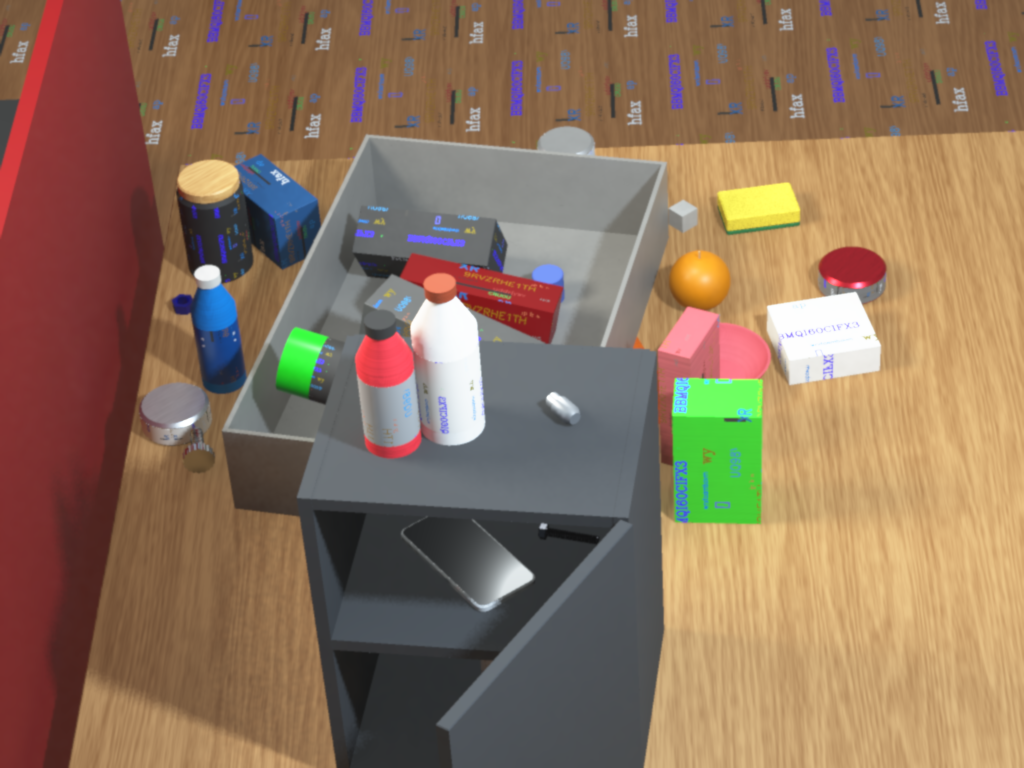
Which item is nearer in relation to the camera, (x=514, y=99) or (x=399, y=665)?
(x=399, y=665)

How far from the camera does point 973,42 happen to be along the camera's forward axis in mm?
5295

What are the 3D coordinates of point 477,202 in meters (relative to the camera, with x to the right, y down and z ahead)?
(-0.045, -0.239, 3.489)

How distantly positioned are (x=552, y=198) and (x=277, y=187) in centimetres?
35.8

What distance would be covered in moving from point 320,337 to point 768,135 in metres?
2.197

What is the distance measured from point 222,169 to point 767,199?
27.89 inches

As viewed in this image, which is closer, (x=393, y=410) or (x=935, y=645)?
(x=393, y=410)

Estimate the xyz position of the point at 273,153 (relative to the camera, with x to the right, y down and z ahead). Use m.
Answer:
(-0.462, -0.446, 5.135)

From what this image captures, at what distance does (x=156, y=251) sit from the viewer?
3.693 meters

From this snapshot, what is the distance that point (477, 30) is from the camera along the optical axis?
5.434 metres

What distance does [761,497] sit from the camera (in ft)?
9.994

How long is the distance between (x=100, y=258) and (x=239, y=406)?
359mm

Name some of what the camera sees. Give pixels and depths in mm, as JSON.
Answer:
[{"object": "bottle", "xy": [217, 334], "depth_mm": 3204}, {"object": "bolt", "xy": [198, 453], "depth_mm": 3133}]

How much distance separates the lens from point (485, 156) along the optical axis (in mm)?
3437

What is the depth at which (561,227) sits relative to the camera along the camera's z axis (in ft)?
11.424

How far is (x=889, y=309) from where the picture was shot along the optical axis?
10.884 ft

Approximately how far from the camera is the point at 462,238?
130.88 inches

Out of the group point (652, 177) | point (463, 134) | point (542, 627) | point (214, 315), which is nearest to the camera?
point (542, 627)
